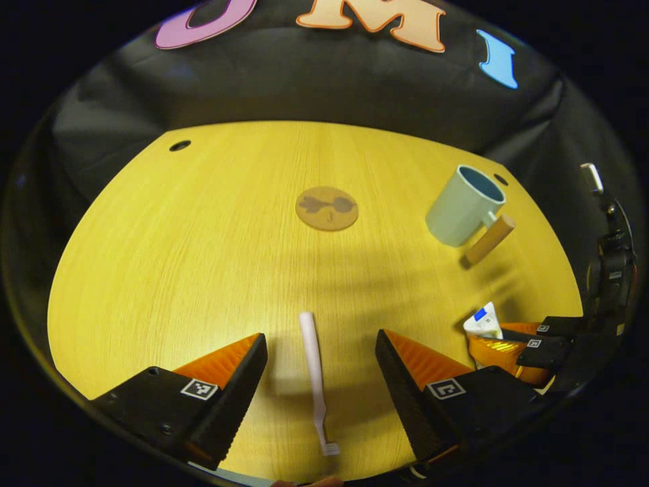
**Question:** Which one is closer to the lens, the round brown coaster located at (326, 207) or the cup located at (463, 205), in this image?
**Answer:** the cup

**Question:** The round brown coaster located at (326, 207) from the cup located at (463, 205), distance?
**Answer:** 17.3 centimeters

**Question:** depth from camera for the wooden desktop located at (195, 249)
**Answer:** 22.5 centimeters

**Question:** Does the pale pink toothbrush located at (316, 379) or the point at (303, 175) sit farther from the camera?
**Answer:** the point at (303, 175)

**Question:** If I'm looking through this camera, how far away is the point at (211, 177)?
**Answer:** 31.6 centimeters

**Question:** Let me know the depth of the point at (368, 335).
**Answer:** 18.4 centimeters

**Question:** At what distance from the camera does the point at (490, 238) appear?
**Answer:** 18.5 centimeters

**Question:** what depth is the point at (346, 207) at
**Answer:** 28.7 centimeters

